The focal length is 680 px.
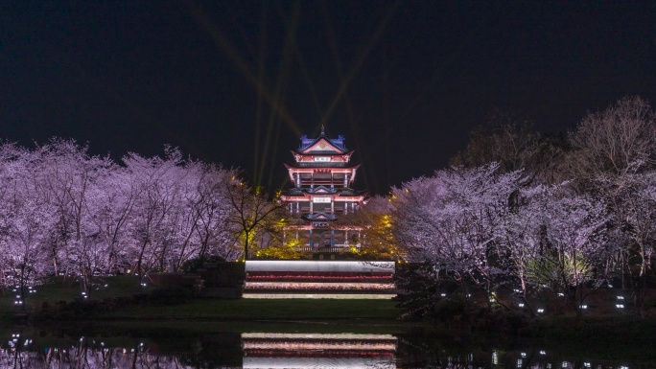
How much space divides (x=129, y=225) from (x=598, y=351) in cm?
2818

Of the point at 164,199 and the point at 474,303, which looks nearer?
the point at 474,303

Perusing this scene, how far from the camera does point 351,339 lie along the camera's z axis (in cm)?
2312

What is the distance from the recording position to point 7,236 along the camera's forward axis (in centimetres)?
3328

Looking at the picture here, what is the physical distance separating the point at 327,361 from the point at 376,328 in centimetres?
939

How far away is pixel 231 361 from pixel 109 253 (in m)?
20.5

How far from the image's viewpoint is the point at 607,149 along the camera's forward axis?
35719mm

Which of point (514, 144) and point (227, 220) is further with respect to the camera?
point (227, 220)

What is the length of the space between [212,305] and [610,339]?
18.8m

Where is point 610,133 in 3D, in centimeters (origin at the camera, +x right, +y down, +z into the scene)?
(1422, -256, 3441)

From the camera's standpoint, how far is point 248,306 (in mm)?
33031

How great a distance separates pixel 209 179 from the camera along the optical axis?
157 ft

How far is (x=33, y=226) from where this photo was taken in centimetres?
3142

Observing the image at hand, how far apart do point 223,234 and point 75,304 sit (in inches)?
826

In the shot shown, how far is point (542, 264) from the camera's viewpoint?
85.5ft

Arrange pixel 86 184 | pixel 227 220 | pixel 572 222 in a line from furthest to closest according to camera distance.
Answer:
pixel 227 220 → pixel 86 184 → pixel 572 222

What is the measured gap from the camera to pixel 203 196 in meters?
42.5

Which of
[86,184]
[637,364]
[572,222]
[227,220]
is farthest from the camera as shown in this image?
[227,220]

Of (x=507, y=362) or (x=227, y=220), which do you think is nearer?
(x=507, y=362)

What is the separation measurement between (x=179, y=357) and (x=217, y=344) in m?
3.02

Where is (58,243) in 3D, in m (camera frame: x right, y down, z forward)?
(-14.11, 3.12, 35.84)

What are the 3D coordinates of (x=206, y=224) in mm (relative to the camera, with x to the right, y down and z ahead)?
(-7797, 2589, 43906)

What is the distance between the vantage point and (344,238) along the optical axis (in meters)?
72.8
